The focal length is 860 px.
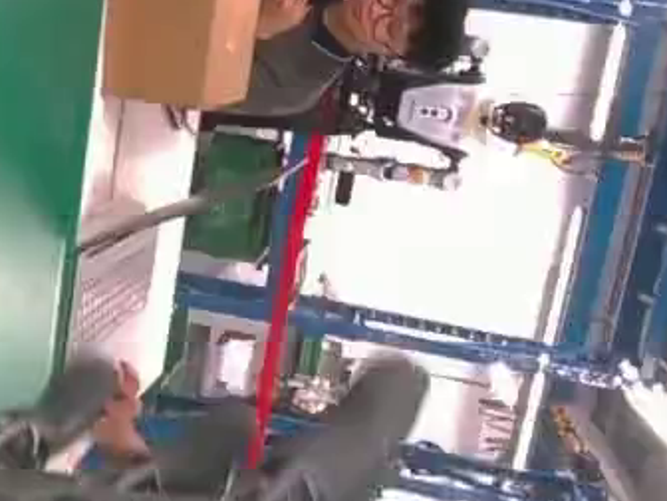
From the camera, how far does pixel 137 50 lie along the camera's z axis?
0.944 metres

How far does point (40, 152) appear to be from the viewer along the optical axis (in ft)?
2.672

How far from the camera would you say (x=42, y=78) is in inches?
31.17

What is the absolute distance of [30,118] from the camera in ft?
2.557

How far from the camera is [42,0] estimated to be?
766 millimetres

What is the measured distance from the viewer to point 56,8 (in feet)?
2.627

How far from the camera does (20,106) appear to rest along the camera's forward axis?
2.479ft

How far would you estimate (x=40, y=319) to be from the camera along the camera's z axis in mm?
884

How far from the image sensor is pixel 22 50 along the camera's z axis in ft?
2.422
